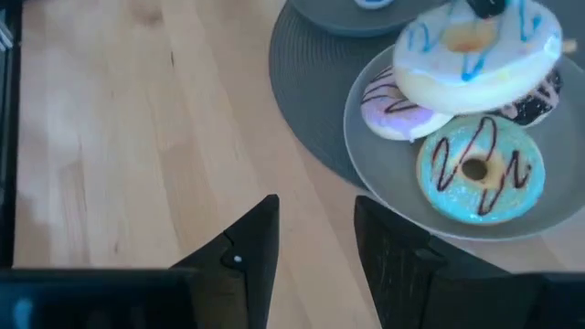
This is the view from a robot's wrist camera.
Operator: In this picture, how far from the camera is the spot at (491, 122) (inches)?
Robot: 8.5 in
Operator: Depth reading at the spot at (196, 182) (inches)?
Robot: 12.0 in
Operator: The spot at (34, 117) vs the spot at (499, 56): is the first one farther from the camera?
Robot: yes
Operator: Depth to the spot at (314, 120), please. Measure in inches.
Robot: 11.8 in
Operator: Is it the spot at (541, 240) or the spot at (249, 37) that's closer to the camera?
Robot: the spot at (541, 240)
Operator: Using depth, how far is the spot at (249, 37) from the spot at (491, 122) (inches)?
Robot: 10.9 in
